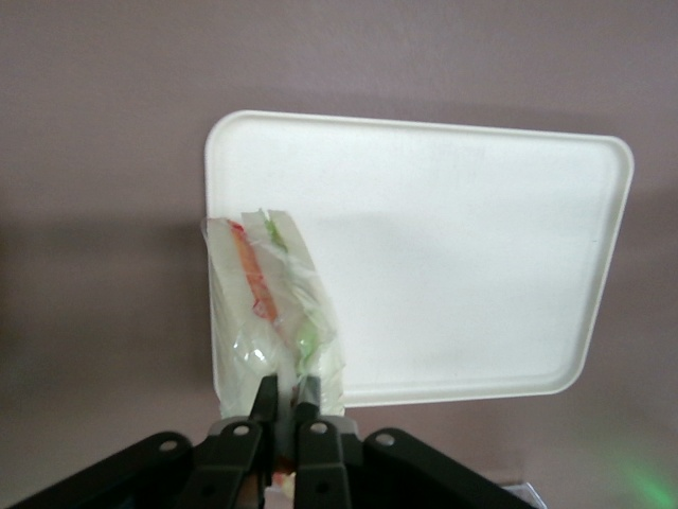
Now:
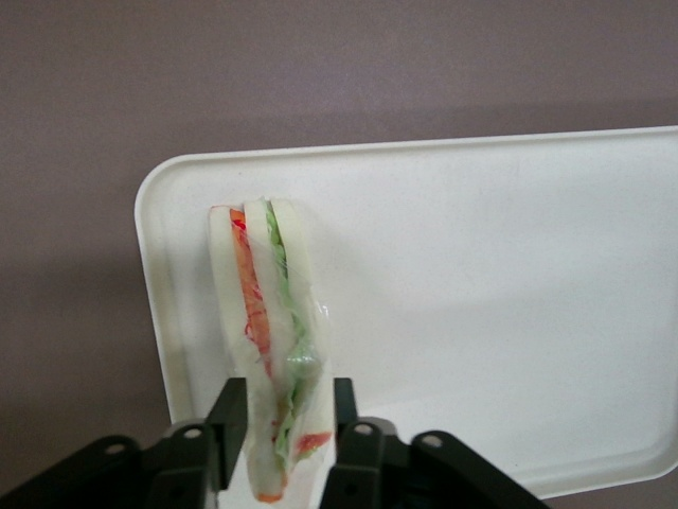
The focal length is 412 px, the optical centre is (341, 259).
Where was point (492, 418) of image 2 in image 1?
[442, 336]
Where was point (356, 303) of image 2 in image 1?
[355, 237]
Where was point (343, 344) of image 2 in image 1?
[342, 266]
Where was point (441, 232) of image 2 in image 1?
[422, 192]
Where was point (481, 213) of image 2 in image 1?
[453, 181]
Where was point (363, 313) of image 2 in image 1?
[359, 245]
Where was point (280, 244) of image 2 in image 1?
moved
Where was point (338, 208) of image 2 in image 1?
[351, 164]
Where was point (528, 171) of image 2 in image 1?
[490, 154]
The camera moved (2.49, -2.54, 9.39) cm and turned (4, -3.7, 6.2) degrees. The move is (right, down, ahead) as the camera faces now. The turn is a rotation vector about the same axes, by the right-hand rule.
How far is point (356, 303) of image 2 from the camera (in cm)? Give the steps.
Same point in image 1: (355, 237)
Lens distortion: small
Corrected for the turn = (355, 237) rotated by (-4, 3.7, -6.2) degrees = (381, 263)
Disparity in y = 263 - 303 = -40 px
Pixels from centre = 263 - 259 = 4 px
Depth = (focal length · move down - pixels from centre · move ahead) / disparity = (412 · (-2.54) - 4 · 9.39) / (-40) = (-1046.48 - 37.56) / (-40) = -1084.04 / (-40) = 27.1 cm
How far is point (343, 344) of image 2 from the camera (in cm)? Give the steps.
Same point in image 1: (342, 266)
Lens distortion: small
Corrected for the turn = (342, 266) rotated by (-4, 3.7, -6.2) degrees = (371, 293)
Disparity in y = 293 - 344 = -51 px
Pixels from centre = 293 - 259 = 34 px
Depth = (focal length · move down - pixels from centre · move ahead) / disparity = (412 · (-2.54) - 34 · 9.39) / (-51) = (-1046.48 - 319.26) / (-51) = -1365.74 / (-51) = 26.8 cm
